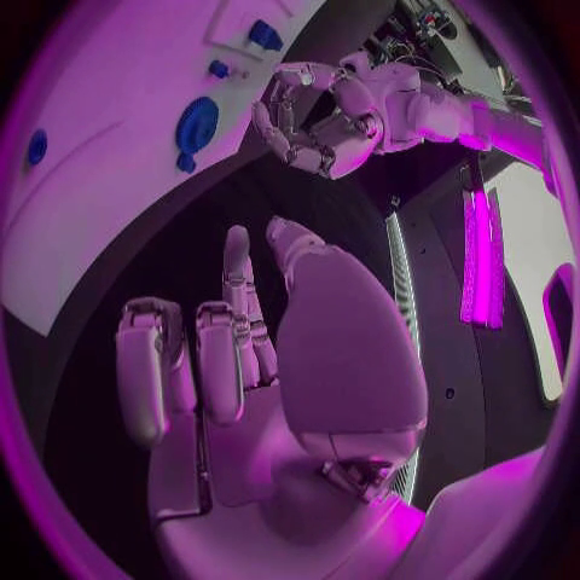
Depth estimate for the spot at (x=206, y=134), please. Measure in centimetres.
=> approx. 14.7 centimetres
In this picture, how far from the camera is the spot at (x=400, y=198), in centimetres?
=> approx. 213.7 centimetres
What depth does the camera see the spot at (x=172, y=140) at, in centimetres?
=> approx. 12.4 centimetres
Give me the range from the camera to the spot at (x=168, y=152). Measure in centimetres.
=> approx. 13.2 centimetres
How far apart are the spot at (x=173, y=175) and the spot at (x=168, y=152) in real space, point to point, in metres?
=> approx. 0.039 metres
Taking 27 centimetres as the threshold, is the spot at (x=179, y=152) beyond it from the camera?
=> nope
